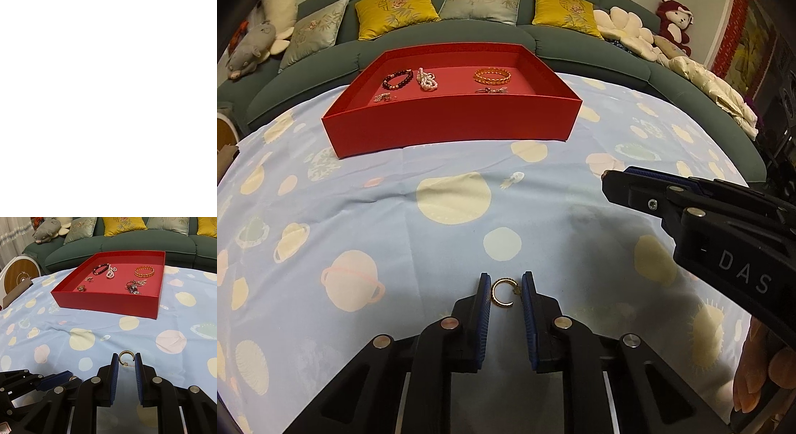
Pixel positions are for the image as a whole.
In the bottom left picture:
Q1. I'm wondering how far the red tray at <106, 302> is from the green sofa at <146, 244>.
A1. 731 millimetres

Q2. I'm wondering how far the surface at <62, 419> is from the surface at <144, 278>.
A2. 323 millimetres

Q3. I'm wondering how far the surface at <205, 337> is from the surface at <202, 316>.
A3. 47 millimetres

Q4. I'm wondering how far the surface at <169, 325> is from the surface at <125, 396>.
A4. 130 millimetres

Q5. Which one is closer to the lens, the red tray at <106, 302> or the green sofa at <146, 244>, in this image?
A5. the red tray

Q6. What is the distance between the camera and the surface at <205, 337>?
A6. 149 millimetres

